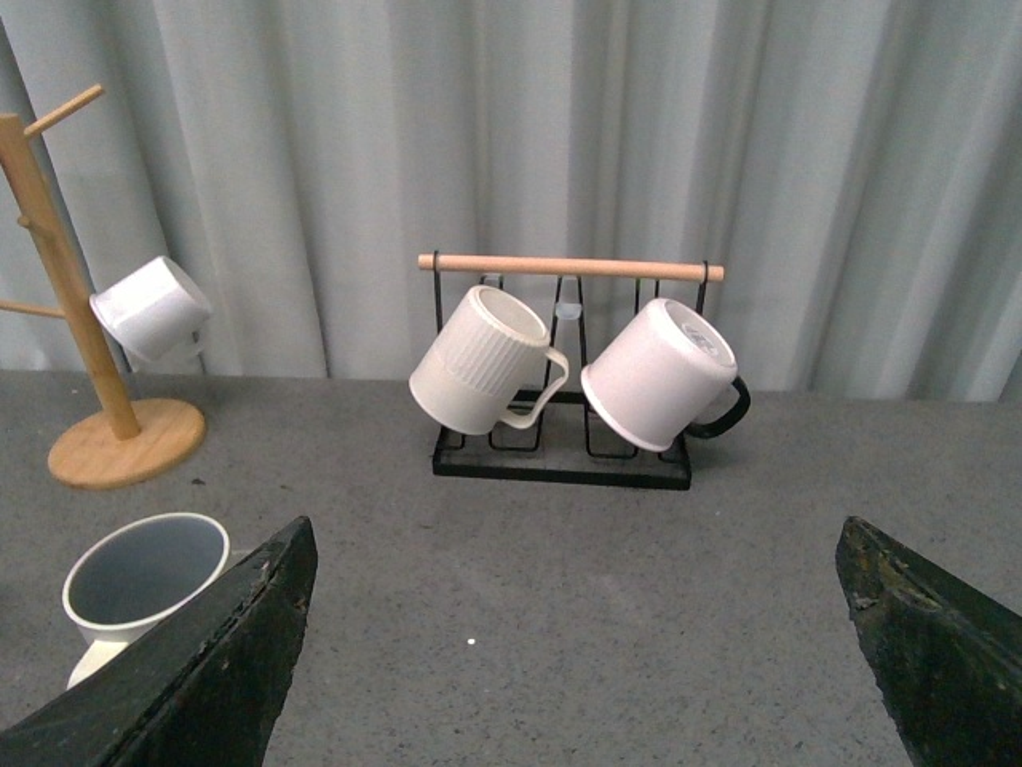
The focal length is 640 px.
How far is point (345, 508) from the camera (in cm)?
52.1
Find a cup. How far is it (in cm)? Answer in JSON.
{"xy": [491, 344], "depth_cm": 47.2}
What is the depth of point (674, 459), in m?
0.57
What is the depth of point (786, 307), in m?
0.65
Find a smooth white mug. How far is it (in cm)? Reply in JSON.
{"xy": [668, 363], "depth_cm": 45.5}
